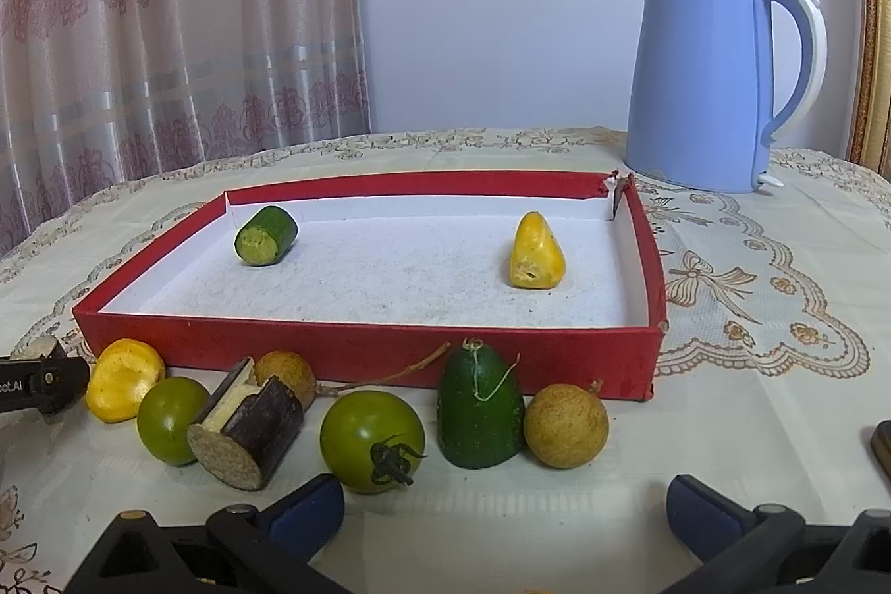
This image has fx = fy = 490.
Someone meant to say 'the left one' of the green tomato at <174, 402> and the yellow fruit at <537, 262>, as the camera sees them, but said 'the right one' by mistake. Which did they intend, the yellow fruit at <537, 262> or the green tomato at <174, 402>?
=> the green tomato
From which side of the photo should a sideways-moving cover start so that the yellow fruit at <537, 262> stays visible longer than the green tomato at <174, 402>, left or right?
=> left
